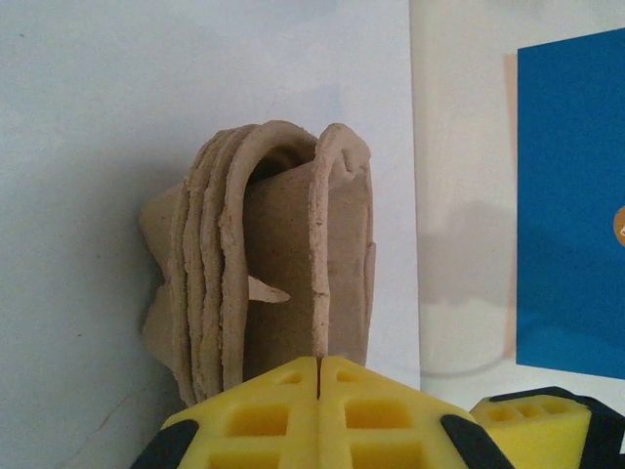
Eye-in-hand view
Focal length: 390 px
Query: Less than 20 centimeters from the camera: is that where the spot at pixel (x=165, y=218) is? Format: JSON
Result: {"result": true}
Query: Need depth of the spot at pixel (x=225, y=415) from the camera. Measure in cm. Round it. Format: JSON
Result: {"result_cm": 6}
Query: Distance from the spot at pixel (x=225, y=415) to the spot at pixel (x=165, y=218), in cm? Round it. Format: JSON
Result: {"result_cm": 8}
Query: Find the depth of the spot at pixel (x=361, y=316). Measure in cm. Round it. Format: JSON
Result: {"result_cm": 16}
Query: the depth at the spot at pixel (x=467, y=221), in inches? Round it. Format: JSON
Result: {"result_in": 21}
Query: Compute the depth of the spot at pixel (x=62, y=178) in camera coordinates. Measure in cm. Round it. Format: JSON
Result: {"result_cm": 12}
